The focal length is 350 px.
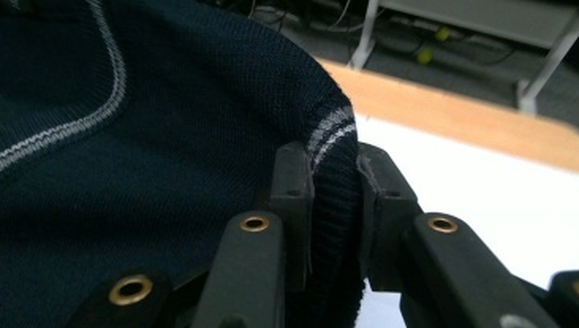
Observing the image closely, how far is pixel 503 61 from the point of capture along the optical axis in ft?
5.453

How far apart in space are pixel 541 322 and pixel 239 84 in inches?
4.13

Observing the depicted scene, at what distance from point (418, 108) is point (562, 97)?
162.7 centimetres

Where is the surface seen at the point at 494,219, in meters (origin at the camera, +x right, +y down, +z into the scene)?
(0.142, 0.039, 0.233)

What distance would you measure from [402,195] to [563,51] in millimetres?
1629

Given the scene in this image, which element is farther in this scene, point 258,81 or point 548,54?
point 548,54

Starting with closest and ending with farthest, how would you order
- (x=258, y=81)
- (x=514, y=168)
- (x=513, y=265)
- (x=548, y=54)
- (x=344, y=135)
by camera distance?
1. (x=344, y=135)
2. (x=258, y=81)
3. (x=513, y=265)
4. (x=514, y=168)
5. (x=548, y=54)

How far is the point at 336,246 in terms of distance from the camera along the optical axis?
0.287 ft

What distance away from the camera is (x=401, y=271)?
8.0 centimetres

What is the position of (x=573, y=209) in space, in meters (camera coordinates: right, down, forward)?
(0.205, 0.033, 0.239)

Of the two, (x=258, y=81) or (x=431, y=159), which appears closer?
(x=258, y=81)

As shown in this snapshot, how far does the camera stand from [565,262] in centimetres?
21.2

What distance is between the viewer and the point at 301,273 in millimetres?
81

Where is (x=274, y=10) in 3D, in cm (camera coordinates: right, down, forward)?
(-7.9, -81.6, 182.5)

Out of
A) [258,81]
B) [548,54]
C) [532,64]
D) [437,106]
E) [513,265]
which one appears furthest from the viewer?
[532,64]

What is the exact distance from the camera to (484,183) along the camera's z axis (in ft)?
0.837

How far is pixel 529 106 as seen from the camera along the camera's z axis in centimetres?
140.8

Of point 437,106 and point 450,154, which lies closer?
point 450,154

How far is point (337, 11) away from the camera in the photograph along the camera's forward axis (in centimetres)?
170.4

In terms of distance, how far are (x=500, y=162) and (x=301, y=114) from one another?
9.17 inches

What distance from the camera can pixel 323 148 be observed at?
0.314 ft

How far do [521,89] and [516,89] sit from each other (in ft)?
0.073

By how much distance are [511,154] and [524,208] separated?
8.1 centimetres
